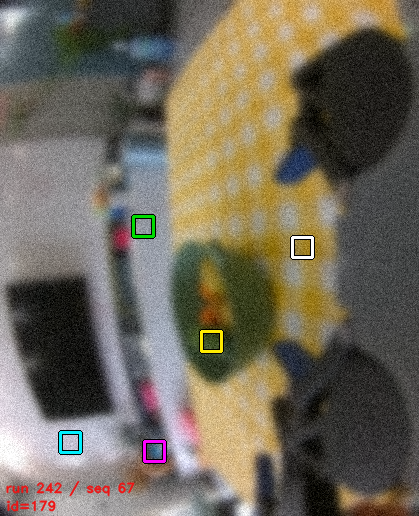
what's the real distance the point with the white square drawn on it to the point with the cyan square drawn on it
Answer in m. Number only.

2.6

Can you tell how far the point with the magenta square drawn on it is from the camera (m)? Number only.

1.7

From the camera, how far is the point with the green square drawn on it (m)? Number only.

1.7

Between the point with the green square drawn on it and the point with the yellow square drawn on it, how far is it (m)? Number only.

1.5

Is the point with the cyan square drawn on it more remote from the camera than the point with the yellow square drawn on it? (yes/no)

yes

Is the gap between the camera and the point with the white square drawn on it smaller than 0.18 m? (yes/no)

no

